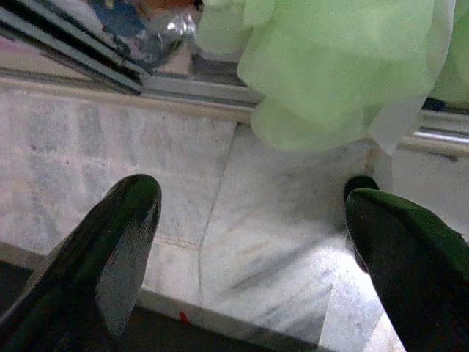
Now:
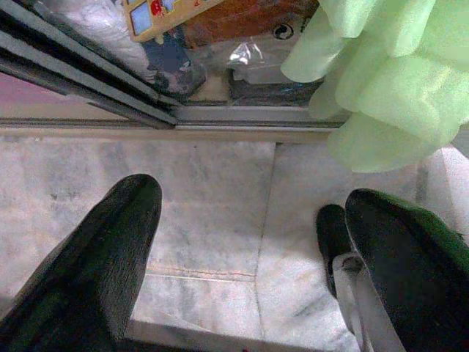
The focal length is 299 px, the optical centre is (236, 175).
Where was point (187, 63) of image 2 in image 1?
[143, 31]
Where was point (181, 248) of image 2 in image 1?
hidden
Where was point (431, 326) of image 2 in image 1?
on the gripper
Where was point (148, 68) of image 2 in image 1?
[103, 30]
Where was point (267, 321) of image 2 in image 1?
[205, 289]
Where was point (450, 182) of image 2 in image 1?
[393, 181]
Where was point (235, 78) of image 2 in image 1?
[196, 54]
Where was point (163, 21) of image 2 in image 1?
out of view
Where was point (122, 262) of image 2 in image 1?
on the gripper
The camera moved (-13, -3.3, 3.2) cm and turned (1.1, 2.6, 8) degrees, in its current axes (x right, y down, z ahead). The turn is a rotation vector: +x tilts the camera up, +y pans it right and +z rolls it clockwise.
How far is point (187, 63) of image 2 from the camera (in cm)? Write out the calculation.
In image 1: (143, 31)
Lens distortion: small
Without the rotation = (143, 31) rotated by (-1.1, -2.6, -8) degrees = (110, 51)
Shift in x = 110 − 187 = -77 px
Pixels from centre = 110 − 236 = -126 px
Depth = (focal length × move right − pixels from centre × move ahead) / shift = (299 × (-13) − (-126) × 3.2) / (-77) = (-3887 − (-403.2)) / (-77) = -3483.8 / (-77) = 45.2 cm
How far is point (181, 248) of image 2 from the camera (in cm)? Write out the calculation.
In image 1: hidden, so can't triangulate
Depth ≈ 68.4 cm
